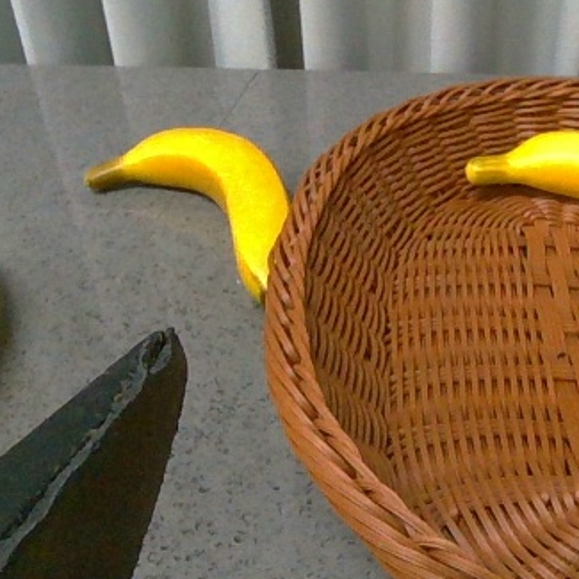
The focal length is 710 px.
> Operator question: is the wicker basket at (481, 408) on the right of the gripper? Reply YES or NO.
YES
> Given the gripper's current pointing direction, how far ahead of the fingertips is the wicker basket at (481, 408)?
12.1 cm
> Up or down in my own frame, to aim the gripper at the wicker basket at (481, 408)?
down
